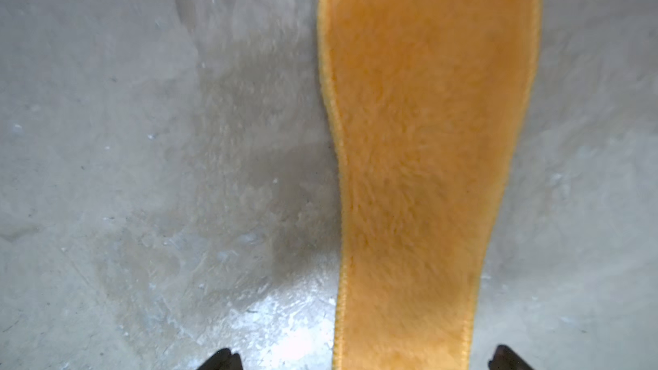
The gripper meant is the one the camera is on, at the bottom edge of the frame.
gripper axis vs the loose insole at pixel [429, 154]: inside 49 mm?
No.
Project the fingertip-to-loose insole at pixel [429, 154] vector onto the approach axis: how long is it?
Approximately 44 mm.
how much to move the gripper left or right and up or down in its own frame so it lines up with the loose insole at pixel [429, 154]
26 mm to the right; 57 mm up.
